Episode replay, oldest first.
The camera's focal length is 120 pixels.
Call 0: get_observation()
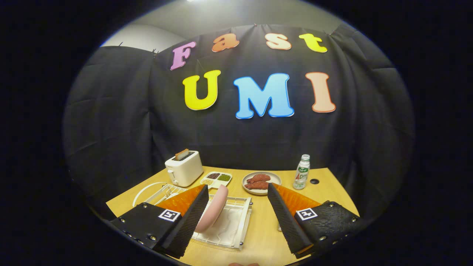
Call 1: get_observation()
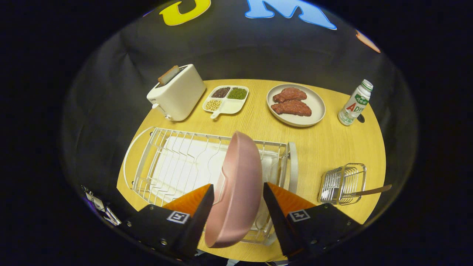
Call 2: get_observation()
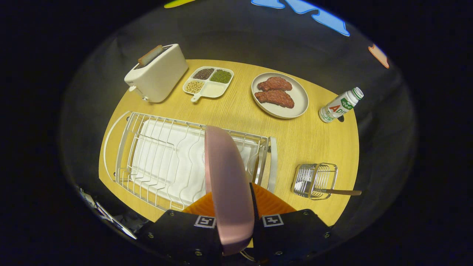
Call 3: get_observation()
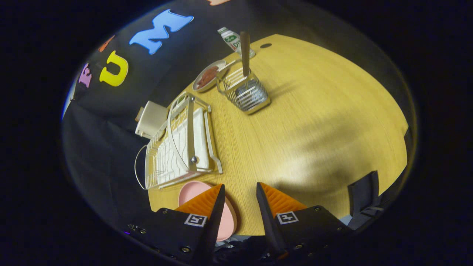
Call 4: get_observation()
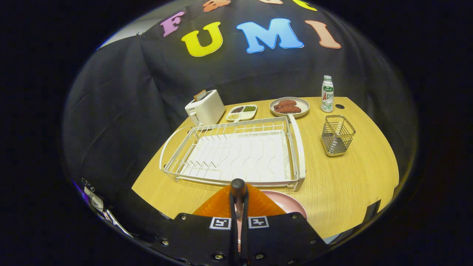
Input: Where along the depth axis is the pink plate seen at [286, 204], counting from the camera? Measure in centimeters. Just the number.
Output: 21.4
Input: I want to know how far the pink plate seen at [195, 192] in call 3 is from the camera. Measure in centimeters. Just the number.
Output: 27.2
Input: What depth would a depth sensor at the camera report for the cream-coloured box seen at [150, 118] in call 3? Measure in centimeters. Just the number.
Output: 50.8
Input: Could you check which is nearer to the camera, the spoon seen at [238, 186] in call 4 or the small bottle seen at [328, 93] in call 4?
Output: spoon
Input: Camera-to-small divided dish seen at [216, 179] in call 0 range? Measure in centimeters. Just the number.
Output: 62.8
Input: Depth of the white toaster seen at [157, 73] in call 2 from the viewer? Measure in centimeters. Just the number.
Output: 24.1
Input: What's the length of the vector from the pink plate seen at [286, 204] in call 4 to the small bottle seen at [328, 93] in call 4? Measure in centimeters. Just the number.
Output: 51.4
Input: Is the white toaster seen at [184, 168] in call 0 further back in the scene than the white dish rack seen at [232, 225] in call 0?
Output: Yes
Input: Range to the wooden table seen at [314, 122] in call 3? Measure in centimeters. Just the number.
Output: 18.3
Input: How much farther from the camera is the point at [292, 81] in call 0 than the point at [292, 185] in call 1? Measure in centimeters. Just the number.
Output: 47.6
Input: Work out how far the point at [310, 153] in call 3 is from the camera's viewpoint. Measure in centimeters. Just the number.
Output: 17.1
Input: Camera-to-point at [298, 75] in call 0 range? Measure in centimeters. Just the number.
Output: 60.4
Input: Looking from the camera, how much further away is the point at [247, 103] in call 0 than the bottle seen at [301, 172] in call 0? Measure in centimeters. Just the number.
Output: 25.1
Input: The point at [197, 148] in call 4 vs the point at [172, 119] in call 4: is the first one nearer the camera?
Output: Yes
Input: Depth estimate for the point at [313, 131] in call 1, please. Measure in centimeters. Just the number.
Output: 31.3
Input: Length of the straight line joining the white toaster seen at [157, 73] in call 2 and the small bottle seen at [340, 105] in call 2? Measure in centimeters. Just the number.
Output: 55.2
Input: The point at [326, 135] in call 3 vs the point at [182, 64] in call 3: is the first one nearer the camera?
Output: Yes
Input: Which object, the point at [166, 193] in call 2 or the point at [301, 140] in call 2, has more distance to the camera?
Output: point at [301, 140] in call 2
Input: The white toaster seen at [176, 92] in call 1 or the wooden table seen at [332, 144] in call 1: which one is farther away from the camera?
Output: white toaster
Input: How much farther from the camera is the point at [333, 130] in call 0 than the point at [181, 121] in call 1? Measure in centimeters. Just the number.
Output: 19.0
